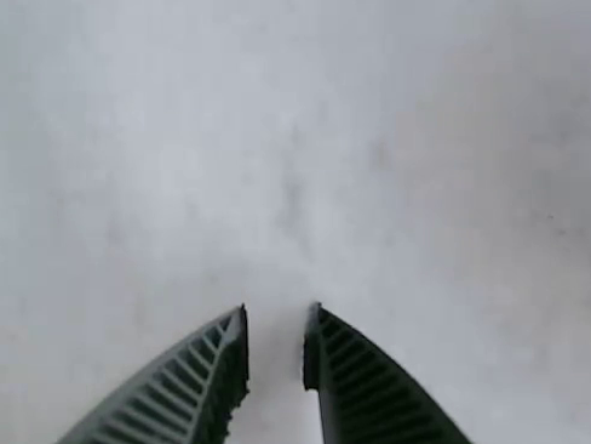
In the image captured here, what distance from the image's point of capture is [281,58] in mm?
134

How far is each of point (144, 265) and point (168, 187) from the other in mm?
21

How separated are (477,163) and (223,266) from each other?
2.55 inches

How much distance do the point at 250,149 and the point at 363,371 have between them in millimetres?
61

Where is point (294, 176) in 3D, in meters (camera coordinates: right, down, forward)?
(0.000, -0.011, 0.133)

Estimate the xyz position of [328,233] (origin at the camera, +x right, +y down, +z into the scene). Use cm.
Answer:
(0.8, 0.3, 13.2)

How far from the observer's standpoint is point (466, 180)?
12.7 cm

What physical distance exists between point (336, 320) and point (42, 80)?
0.330ft

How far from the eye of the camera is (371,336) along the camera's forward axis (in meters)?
0.130

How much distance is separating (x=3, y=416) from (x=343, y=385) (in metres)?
0.100

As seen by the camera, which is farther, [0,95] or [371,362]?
[0,95]

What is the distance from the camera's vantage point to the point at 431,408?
9.4cm

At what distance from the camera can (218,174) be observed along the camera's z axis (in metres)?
0.136

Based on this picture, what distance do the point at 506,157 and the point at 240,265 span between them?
0.220ft

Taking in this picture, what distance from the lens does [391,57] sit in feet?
0.426

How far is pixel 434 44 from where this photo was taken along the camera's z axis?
0.128 m

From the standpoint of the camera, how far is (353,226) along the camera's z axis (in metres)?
0.131

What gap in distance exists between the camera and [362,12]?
0.430 ft

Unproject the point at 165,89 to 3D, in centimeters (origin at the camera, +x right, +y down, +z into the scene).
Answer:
(-3.3, -3.4, 13.9)
